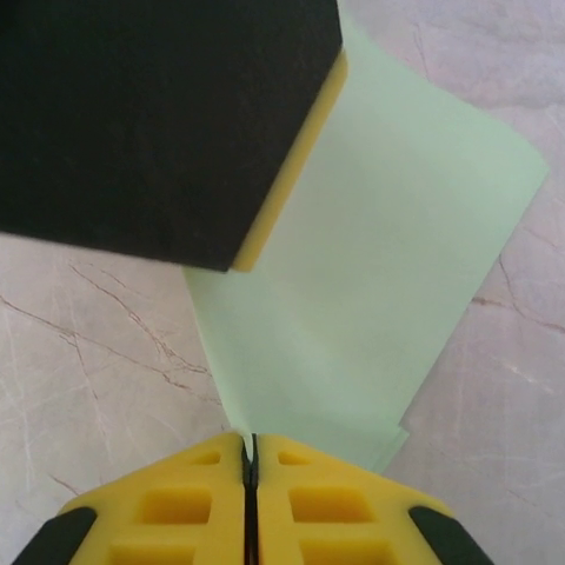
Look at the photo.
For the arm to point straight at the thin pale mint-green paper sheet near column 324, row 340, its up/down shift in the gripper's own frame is 3 mm up.
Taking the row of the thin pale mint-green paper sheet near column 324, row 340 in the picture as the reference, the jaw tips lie below it.
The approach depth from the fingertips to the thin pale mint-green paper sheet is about 39 mm.
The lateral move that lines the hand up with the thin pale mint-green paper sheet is 20 mm right.
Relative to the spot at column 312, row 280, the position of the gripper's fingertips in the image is lower.
